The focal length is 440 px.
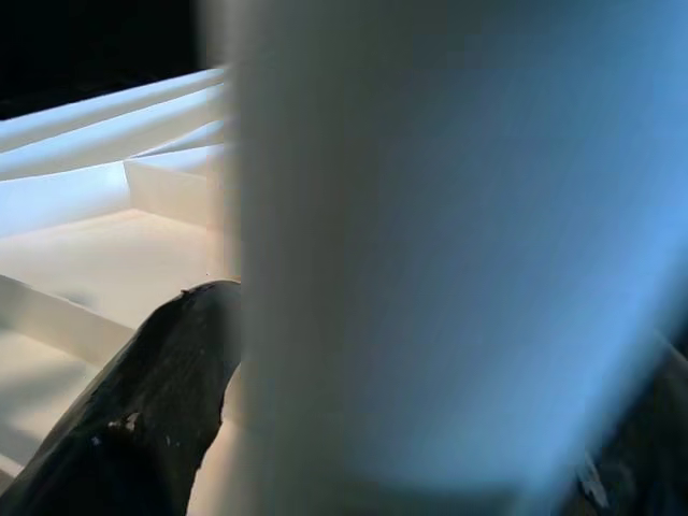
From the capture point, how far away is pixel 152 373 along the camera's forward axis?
0.06 m

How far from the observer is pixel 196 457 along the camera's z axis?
0.08 metres

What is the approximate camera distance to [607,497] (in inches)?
2.52

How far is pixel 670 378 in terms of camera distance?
0.204 ft

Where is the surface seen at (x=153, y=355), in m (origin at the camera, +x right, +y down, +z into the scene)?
(-0.030, 0.016, 0.067)

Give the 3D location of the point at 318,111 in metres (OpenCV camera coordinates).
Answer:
(-0.004, -0.022, 0.067)

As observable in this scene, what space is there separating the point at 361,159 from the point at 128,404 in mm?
47

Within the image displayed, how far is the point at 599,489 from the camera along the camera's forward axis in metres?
0.07

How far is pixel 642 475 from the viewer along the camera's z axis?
2.46 inches

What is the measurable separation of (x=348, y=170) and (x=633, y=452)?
2.36 inches

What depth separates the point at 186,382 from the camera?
69 millimetres

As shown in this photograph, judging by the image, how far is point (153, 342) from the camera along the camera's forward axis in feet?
0.23

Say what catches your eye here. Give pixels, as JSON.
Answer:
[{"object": "white tube", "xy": [429, 235]}]
